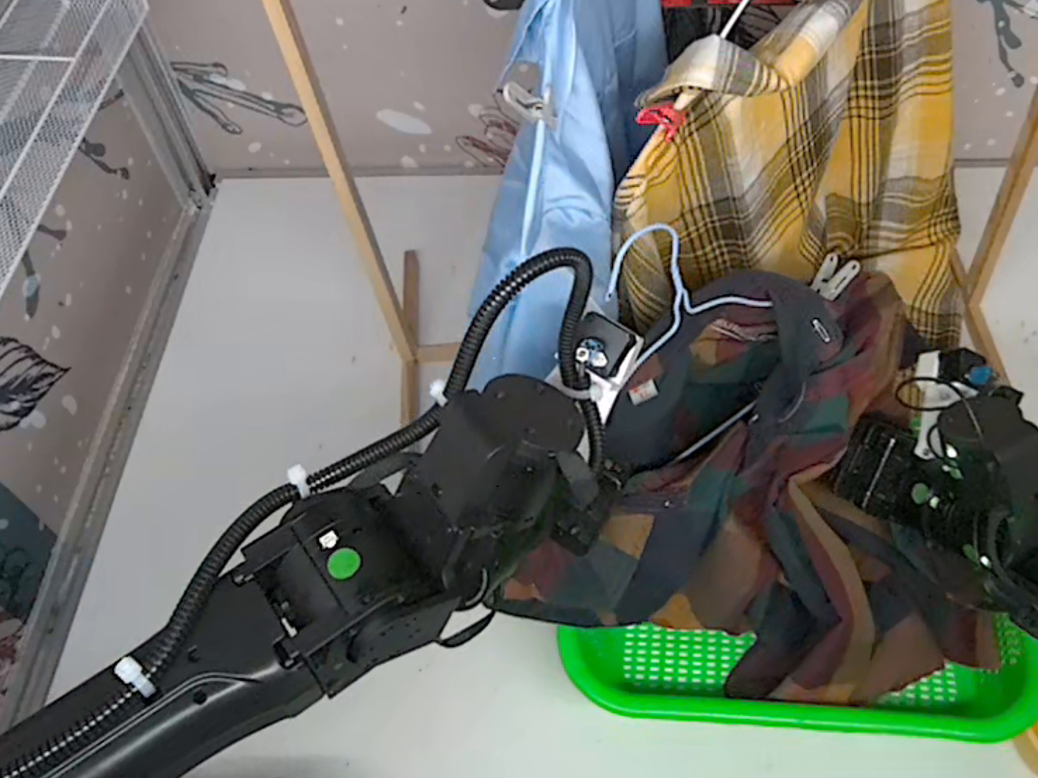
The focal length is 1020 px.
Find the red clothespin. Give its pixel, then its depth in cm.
(671, 118), 69.5 cm
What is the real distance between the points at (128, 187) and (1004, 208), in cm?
93.2
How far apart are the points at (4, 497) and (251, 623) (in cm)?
60.3
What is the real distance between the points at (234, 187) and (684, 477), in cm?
79.5
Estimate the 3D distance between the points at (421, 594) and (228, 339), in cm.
67.3
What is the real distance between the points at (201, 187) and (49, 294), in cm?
29.9
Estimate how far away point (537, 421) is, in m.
0.52
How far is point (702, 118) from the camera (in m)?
0.74
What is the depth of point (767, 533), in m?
0.80
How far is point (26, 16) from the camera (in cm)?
89.0
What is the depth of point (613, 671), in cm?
86.3
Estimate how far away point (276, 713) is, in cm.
46.9
